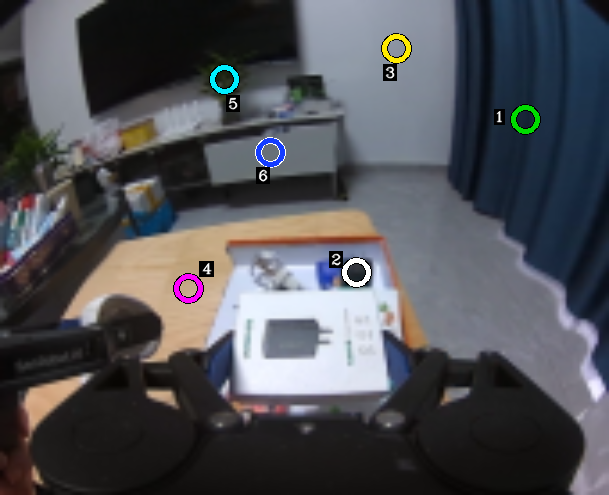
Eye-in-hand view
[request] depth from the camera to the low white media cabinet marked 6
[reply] Around 122.4 centimetres
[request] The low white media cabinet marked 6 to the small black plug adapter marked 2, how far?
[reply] Around 108.7 centimetres
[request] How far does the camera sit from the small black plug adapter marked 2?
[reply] Around 29.8 centimetres
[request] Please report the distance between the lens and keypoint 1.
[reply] Around 81.8 centimetres
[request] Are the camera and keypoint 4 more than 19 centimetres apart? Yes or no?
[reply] Yes
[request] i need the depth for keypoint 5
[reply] Around 113.1 centimetres
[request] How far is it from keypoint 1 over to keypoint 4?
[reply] Around 136.5 centimetres
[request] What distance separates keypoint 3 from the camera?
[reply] Around 117.8 centimetres
